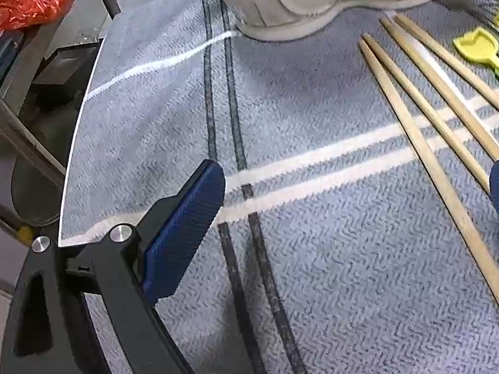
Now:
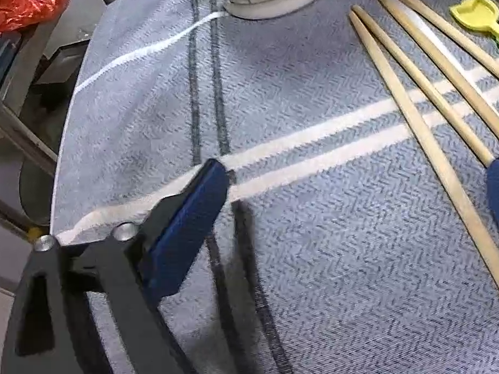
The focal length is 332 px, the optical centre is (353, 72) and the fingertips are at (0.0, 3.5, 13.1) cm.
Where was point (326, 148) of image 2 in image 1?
[338, 167]
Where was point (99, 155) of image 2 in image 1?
[113, 163]
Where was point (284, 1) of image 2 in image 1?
[298, 26]
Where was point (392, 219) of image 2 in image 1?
[399, 232]
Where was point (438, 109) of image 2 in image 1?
[440, 134]
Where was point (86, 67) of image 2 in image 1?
[97, 76]
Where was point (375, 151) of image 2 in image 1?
[383, 171]
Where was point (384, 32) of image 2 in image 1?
[391, 60]
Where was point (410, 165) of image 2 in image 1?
[415, 184]
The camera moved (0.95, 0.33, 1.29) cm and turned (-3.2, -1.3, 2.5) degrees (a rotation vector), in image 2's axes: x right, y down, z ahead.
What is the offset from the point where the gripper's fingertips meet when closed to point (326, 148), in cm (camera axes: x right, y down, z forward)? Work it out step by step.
In image 1: (338, 167)
Lens distortion: small
With the camera's turn undone = (338, 167) rotated by (3.2, 1.3, -2.5) degrees = (349, 148)
Parallax in x = 349 - 326 = 23 px
Pixels from centre = 349 - 353 = -4 px
Depth = (focal length × move right - pixels from centre × move ahead) / parallax = (332 × 0.95 - (-4) × 1.29) / 23 = (315.4 - (-5.16)) / 23 = 320.56 / 23 = 13.9 cm
Right of the camera = (x - centre x) × depth / focal length = (326 - 353) × 13.9 / 332 = -1.1 cm
Down from the camera = (y - centre y) × depth / focal length = (148 - 72) × 13.9 / 332 = 3.2 cm
Offset = (right, down, depth) - fingertips = (-1.1, 3.2, 13.9) - (0.0, 3.5, 13.1) = (-1.1, -0.3, 0.8) cm
If I closed now, would that point be between the fingertips? maybe
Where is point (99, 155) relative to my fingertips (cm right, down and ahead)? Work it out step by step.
In image 1: (113, 163)
Lens distortion: too large to triangulate
Depth by eye ≈ 13.8 cm
Right of the camera ≈ -14.0 cm
Down from the camera ≈ 4.5 cm
Offset = (right, down, depth) - fingertips = (-14.0, 4.5, 13.8) - (0.0, 3.5, 13.1) = (-14.0, 1.0, 0.7) cm
If I closed now, would that point be between the fingertips? no
